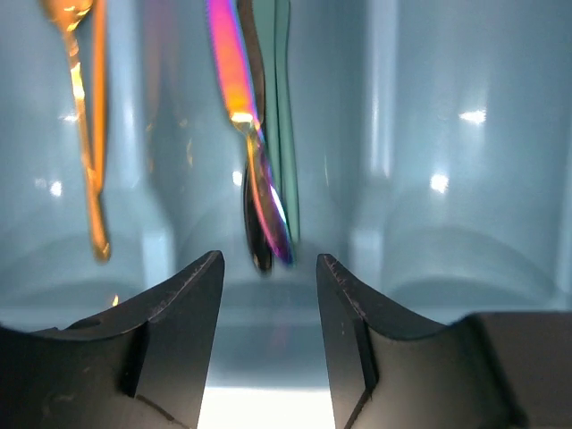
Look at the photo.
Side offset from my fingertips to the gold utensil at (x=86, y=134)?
For the gold utensil at (x=86, y=134): 12.0cm to the left.

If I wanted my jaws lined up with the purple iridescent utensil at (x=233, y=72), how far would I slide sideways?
About 2.5cm to the left, I think.

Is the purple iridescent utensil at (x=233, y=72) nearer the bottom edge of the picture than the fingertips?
No.

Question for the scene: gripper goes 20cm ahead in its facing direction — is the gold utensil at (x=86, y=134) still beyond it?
no

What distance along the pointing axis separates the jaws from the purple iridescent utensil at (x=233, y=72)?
12.3cm more.

